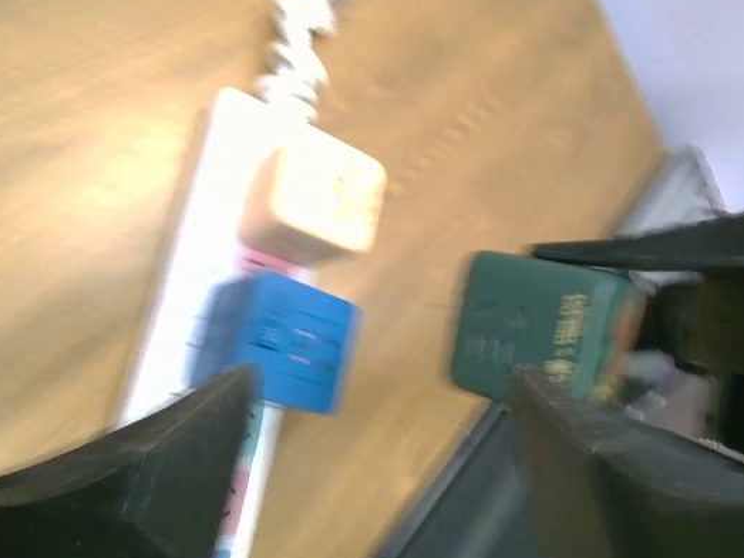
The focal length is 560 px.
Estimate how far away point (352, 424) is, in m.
0.38
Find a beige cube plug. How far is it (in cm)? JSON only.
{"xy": [313, 202], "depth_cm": 28.1}
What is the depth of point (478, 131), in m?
0.49
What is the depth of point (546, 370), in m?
0.20
